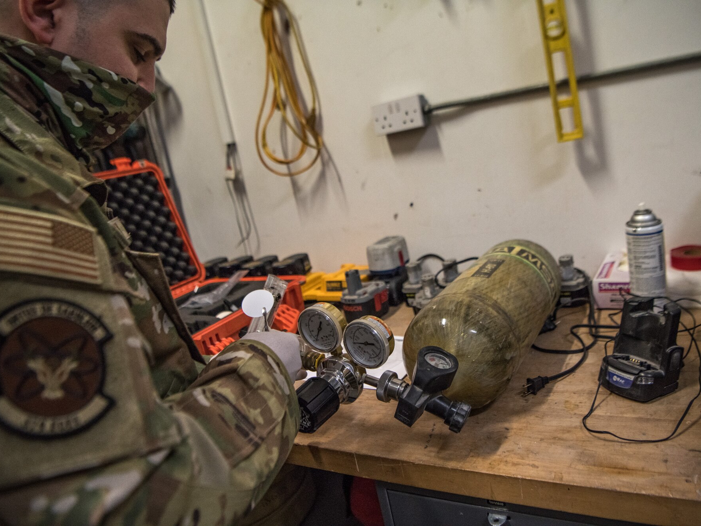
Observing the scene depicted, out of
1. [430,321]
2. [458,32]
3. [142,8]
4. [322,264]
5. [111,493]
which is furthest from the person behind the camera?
[322,264]

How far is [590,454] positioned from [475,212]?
84cm

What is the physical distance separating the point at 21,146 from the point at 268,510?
0.99m

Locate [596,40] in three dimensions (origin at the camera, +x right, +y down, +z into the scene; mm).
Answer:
(588, -532, 1064)

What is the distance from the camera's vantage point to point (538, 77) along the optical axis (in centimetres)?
114

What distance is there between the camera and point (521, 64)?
115 centimetres

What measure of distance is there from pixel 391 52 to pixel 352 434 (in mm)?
1056

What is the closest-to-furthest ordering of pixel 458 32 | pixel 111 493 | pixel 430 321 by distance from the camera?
pixel 111 493 → pixel 430 321 → pixel 458 32

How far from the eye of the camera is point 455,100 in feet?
4.13

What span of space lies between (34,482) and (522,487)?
55 centimetres

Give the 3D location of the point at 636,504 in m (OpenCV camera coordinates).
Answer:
(0.34, 0.29, 0.53)

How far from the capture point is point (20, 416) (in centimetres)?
39

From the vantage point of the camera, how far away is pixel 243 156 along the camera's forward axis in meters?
1.66

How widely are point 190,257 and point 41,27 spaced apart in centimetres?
90

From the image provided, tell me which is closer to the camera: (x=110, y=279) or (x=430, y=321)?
(x=110, y=279)

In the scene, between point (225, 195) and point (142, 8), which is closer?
point (142, 8)

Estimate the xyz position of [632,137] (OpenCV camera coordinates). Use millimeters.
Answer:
(698, -311, 1097)

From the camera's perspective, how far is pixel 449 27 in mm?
1210

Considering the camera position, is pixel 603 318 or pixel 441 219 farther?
pixel 441 219

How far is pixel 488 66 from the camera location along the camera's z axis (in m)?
1.19

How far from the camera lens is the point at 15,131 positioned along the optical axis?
0.54 m

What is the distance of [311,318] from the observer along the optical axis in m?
0.80

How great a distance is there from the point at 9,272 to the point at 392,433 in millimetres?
567
